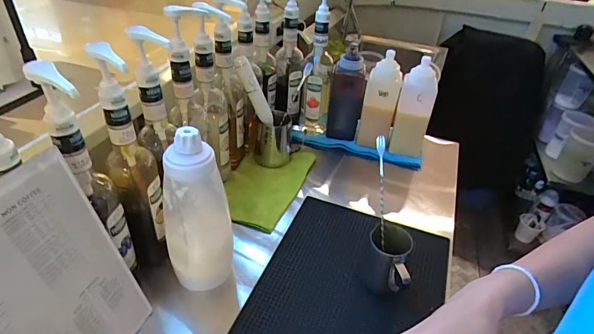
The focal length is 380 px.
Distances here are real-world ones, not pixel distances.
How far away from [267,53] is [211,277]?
540 mm

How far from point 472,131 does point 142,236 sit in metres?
1.625

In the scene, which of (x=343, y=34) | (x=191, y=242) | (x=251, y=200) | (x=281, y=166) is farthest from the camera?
(x=343, y=34)

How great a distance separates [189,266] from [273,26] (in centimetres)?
92.8

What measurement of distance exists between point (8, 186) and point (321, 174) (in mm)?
681

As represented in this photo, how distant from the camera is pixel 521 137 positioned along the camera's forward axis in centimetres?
176.6

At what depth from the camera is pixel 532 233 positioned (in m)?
1.734

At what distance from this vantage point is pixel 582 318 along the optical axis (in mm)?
261

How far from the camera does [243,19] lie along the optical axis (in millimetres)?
763

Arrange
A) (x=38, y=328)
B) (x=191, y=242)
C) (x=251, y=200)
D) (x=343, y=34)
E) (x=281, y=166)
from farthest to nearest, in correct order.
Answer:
(x=343, y=34) > (x=281, y=166) > (x=251, y=200) > (x=191, y=242) > (x=38, y=328)

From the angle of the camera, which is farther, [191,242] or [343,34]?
[343,34]

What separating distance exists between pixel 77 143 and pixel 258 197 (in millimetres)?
407

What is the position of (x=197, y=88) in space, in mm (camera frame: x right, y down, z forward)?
(-188, -149, 709)

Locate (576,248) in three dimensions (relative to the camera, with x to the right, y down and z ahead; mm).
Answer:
(275, 80, 370)

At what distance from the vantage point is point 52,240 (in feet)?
1.388

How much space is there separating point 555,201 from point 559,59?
63.7 centimetres

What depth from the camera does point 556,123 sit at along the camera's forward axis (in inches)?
64.07

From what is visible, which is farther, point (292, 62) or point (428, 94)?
point (292, 62)

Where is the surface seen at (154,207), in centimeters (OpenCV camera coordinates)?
(-22.3, 6.3, 59.0)

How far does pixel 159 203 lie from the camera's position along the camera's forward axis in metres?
0.592

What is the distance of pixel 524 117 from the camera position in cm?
176.2

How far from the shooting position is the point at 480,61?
1.697m

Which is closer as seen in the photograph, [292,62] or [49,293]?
[49,293]
